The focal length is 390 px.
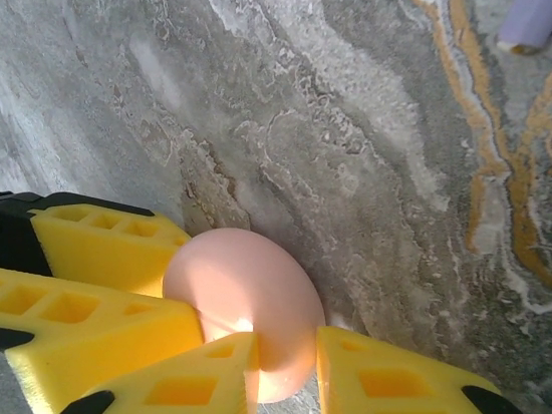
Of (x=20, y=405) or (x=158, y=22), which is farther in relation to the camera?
(x=158, y=22)

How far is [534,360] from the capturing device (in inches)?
2.66

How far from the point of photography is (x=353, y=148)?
8.1cm

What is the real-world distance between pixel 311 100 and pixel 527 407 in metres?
0.07

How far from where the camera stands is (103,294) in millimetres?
97

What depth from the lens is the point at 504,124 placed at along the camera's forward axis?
0.196 feet

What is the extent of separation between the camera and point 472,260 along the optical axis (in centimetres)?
7.0

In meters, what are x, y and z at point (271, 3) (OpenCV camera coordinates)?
(-0.001, -0.045, 0.085)

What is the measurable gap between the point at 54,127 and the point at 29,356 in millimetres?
187

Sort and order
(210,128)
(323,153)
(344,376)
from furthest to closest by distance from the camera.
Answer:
(210,128), (323,153), (344,376)

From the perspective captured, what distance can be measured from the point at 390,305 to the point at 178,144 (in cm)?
8.6

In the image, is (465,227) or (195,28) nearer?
(465,227)

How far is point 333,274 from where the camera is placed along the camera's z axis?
9.7 cm

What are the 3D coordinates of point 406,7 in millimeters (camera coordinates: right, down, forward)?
(22, -34, 65)

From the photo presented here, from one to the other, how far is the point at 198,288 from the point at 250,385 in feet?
0.09

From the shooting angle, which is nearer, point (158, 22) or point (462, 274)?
point (462, 274)

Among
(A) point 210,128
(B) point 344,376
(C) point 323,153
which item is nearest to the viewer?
(B) point 344,376

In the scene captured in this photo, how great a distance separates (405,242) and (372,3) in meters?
0.05

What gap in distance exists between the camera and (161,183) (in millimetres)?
150

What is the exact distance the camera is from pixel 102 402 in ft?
0.20

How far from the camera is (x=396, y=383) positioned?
7.2 centimetres

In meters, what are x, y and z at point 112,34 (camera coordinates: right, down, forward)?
(-0.060, -0.063, 0.142)
